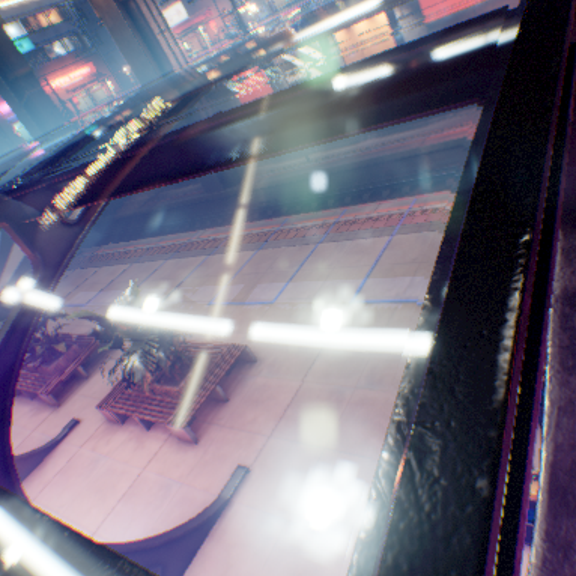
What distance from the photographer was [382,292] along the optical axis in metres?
13.0

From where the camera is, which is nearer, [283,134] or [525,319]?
[525,319]

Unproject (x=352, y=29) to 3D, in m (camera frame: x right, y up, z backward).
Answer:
(2.90, 11.50, -20.38)

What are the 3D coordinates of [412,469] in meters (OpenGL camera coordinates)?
(0.28, -0.40, -1.10)

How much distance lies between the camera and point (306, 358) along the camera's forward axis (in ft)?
40.3

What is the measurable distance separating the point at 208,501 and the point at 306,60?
19864mm

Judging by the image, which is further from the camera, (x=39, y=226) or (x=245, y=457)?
(x=245, y=457)

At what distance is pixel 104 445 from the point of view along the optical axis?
13429 mm

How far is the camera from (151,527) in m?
10.4

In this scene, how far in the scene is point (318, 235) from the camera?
17.8 meters

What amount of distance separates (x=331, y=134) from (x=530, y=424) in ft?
9.20

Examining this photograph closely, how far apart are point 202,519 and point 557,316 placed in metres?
8.55

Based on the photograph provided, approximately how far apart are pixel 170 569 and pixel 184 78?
8.35m

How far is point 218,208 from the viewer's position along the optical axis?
97.4 ft

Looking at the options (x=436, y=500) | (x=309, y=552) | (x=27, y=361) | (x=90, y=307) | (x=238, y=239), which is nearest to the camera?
(x=436, y=500)

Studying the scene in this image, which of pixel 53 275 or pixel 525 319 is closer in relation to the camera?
pixel 525 319

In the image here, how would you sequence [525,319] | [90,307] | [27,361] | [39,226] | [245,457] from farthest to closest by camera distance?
[90,307]
[27,361]
[245,457]
[39,226]
[525,319]

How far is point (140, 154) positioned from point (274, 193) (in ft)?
71.9

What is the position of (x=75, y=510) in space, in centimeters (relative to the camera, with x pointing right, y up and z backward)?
(-485, -509, -1191)

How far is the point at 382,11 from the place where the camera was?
5.39m

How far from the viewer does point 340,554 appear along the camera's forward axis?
796 centimetres

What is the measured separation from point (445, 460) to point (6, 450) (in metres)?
7.45

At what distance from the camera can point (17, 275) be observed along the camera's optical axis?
27847 mm
